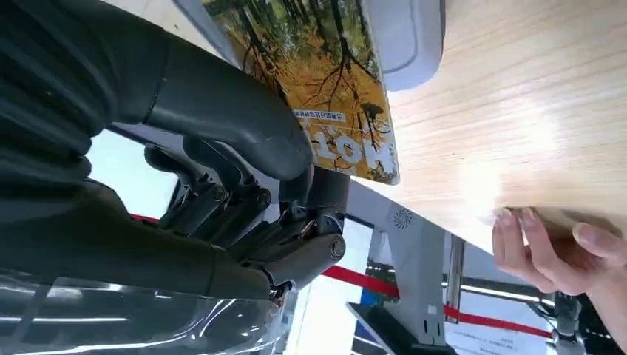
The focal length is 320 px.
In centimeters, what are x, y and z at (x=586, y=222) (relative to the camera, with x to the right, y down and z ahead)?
(26.1, 4.1, 30.3)

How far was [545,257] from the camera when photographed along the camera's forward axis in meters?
0.295

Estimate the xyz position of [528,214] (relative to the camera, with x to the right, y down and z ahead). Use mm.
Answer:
(204, 33, 302)

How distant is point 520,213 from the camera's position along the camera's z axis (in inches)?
12.27

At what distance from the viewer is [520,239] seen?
0.314 metres

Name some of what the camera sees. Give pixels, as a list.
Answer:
- grey sensor (403, 34)

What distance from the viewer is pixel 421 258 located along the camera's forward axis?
1.272 meters

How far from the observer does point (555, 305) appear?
1584 millimetres

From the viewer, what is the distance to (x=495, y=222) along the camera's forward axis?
33.7 centimetres

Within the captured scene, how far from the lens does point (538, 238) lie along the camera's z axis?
299 millimetres

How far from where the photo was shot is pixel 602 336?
4.844 ft
